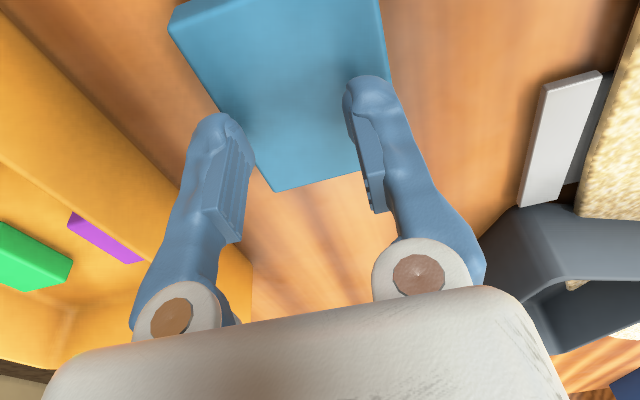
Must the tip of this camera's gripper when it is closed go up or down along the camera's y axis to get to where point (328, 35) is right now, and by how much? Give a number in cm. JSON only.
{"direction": "up", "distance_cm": 2.4}

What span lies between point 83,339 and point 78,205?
0.595ft

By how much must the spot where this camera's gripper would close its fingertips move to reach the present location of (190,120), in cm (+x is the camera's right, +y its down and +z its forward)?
(-4.4, -0.7, 2.3)

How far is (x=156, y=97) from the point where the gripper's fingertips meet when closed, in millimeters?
57

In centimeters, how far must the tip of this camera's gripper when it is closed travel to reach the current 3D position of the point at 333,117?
1.7

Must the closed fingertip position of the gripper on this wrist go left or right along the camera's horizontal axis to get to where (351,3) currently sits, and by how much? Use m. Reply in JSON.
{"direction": "right", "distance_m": 0.017}

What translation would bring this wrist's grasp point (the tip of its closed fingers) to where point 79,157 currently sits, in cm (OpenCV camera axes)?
(-7.1, 1.1, -0.2)

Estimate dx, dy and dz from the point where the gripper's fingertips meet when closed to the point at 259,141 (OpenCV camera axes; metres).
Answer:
(-0.015, 0.003, 0.015)

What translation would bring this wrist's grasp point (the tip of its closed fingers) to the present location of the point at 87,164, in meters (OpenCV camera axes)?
(-0.070, 0.013, 0.000)

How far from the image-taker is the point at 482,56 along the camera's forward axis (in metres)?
0.132

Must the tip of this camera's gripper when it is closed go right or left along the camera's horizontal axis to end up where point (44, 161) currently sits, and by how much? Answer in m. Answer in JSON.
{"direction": "left", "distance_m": 0.073}

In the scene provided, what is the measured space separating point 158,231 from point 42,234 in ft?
0.300

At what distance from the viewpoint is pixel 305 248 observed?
22.8 centimetres

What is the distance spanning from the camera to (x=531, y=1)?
118 mm

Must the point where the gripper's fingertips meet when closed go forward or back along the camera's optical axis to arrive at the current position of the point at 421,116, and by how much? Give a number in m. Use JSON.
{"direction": "forward", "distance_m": 0.031}

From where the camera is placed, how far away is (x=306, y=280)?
0.865ft

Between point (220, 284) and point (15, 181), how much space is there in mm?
102

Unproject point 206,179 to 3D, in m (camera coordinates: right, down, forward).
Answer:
(-0.032, -0.006, 0.100)

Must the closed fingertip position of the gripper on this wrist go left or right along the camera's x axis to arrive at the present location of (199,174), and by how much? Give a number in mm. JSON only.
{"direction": "left", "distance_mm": 27}

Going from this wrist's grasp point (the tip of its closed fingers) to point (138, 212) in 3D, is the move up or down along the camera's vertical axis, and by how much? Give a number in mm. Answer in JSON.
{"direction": "down", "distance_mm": 30}
